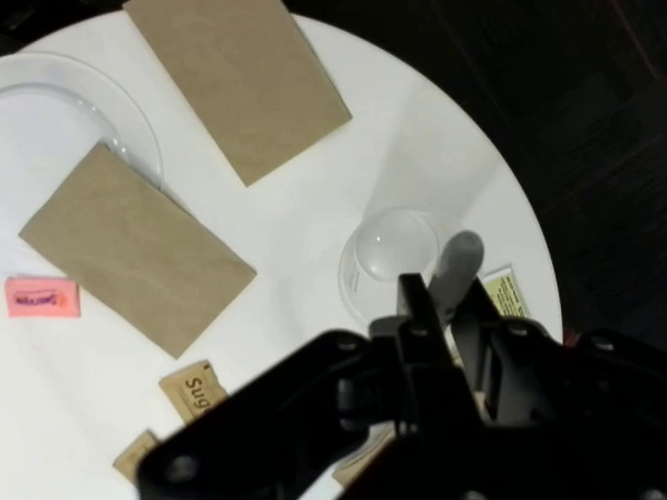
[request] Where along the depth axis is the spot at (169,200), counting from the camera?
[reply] Measured from the camera, the spot at (169,200) is 41.2 centimeters away.
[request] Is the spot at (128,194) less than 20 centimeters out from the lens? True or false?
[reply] false
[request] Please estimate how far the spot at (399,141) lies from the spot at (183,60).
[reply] The 3D distance between the spot at (399,141) and the spot at (183,60) comes to 17.8 centimeters.
